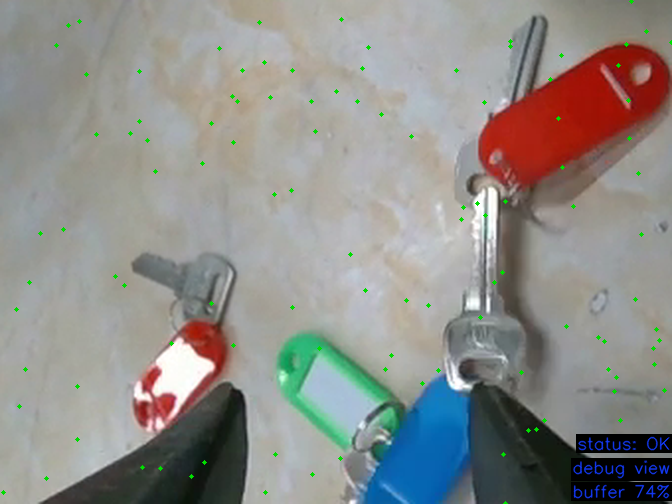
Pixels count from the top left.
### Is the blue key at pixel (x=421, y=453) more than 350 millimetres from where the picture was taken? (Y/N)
N

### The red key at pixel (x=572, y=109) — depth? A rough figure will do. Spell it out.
one hundred ninety millimetres

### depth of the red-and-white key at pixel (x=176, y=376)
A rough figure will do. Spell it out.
two hundred sixty-five millimetres

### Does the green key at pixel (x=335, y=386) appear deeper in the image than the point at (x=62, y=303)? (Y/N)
N

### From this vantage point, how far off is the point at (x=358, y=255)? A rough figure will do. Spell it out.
two hundred thirty millimetres

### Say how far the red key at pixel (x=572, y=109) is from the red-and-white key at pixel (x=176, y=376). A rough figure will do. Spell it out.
one hundred fifty-six millimetres

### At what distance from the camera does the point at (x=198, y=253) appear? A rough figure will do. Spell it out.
two hundred seventy-four millimetres

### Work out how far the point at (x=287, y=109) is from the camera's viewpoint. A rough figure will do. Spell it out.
two hundred fifty-eight millimetres

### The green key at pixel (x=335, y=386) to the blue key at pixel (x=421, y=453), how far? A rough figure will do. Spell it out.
thirty-nine millimetres

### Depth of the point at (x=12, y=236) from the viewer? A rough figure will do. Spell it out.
three hundred fifty-one millimetres

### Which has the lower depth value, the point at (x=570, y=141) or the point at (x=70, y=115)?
the point at (x=570, y=141)

